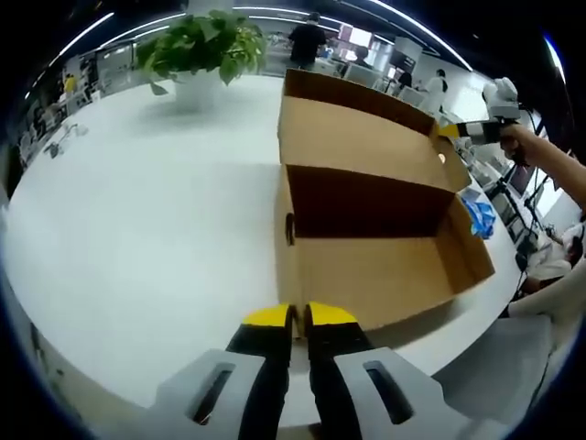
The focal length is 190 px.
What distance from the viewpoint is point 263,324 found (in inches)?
3.40

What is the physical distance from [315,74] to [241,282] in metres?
0.290

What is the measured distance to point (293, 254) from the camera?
125 mm

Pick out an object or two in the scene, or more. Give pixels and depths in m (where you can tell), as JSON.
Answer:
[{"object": "potted plant", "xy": [197, 46]}, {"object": "table", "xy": [137, 229], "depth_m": 0.192}, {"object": "brown cardboard shoe box", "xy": [375, 266], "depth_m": 0.220}]

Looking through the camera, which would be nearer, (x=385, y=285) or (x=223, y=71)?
(x=385, y=285)

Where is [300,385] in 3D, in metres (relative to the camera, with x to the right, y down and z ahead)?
(0.001, 0.161, 0.135)

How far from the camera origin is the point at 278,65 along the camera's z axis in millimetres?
2261

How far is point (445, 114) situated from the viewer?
3111mm

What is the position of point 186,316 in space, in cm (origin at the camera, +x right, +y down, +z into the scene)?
(-11.5, 9.9, 15.2)

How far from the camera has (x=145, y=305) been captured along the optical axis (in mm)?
142

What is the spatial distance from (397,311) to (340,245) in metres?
0.109

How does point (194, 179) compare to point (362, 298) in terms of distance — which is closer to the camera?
point (362, 298)

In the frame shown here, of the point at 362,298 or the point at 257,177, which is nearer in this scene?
the point at 362,298

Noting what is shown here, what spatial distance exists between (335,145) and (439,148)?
23.3cm

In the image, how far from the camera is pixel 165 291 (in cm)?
16.0

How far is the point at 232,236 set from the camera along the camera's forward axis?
222 millimetres

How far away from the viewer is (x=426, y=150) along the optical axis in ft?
0.895

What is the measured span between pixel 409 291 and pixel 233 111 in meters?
0.552
